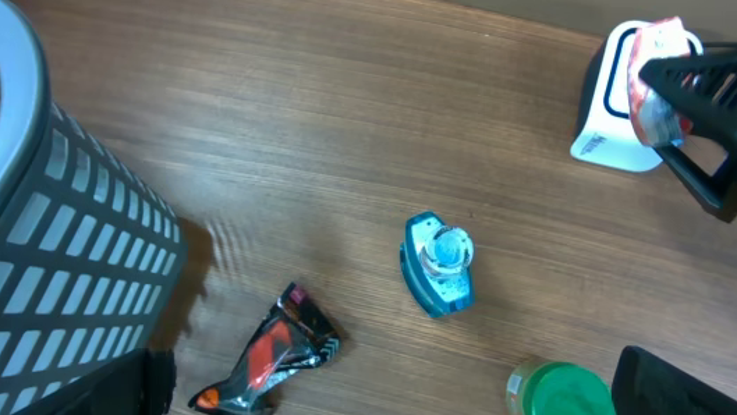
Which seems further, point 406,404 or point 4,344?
point 406,404

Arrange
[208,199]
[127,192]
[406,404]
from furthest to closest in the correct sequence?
[208,199] → [406,404] → [127,192]

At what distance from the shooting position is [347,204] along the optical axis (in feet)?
1.560

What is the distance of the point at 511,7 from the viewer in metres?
0.529

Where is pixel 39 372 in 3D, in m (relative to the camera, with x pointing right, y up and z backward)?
(-0.202, -0.102, -0.284)

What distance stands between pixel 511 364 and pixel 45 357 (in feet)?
1.209

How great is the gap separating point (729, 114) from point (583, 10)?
1.089 ft

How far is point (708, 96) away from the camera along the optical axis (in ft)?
0.807

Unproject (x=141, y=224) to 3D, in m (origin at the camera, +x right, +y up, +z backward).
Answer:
(-0.171, -0.013, -0.347)

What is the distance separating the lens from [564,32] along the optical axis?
0.519 meters

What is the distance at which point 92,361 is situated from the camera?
33.8cm

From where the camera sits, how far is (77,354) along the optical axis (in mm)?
316

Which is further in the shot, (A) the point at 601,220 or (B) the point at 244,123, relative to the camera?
(B) the point at 244,123

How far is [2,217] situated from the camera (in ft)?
0.649

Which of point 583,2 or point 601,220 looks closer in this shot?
point 601,220

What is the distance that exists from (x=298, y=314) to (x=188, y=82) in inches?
11.58

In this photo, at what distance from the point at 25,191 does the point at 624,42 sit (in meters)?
0.476

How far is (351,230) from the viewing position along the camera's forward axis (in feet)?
1.533

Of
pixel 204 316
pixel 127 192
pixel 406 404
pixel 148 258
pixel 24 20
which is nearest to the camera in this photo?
pixel 24 20

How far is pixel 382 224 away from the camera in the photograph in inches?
18.40

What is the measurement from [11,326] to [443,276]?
24.5 cm

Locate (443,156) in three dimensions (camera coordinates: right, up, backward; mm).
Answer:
(81, 55, -485)

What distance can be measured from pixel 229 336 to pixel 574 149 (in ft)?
1.306
